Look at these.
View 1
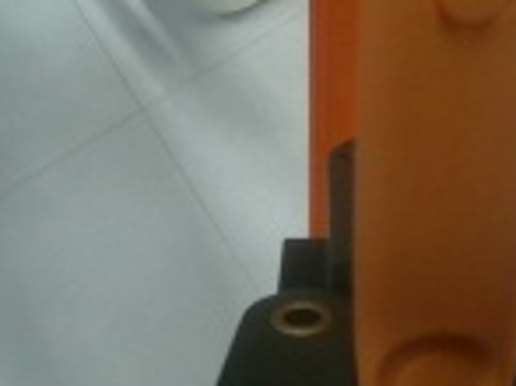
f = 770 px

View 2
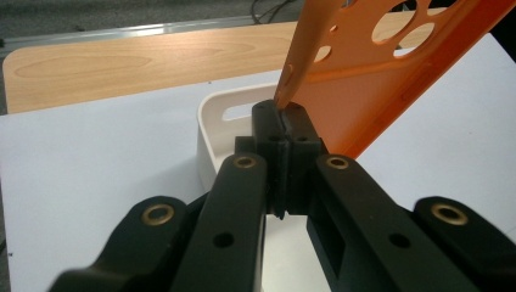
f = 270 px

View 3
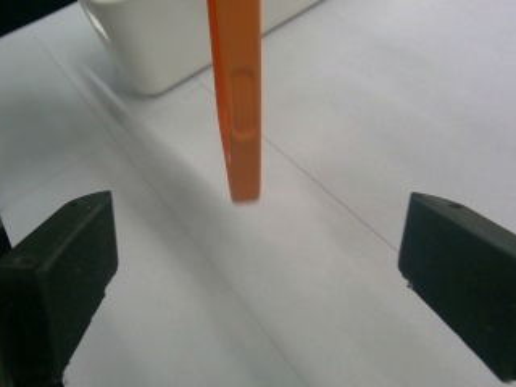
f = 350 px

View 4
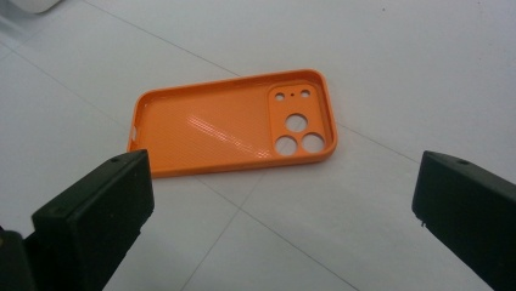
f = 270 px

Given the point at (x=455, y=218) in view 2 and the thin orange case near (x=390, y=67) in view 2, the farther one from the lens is the thin orange case near (x=390, y=67) in view 2.
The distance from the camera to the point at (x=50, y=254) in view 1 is 0.283m.
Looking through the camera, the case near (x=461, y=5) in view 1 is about 0.049m away.
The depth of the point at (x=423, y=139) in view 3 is 0.263m.
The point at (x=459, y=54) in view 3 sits 0.308m from the camera.
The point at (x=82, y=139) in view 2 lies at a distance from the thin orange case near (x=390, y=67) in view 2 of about 0.261m.
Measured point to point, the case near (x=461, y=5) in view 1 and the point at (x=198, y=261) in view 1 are 0.218m apart.
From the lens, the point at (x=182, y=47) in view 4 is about 0.253m away.
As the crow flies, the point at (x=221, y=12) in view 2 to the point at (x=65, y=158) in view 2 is 1.231m.
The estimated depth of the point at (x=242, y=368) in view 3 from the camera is 0.190m.
